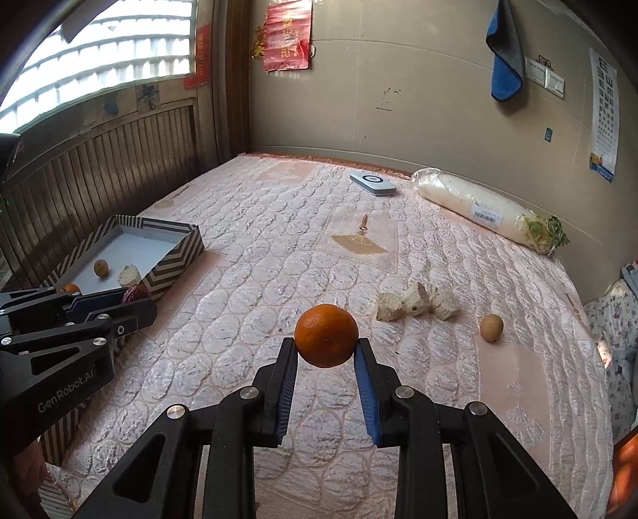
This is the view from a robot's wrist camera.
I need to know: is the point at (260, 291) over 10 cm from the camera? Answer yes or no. Yes.
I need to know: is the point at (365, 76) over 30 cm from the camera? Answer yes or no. Yes.
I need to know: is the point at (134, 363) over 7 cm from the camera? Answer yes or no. Yes.
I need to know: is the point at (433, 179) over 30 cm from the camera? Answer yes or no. Yes.
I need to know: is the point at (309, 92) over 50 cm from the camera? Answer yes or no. Yes.
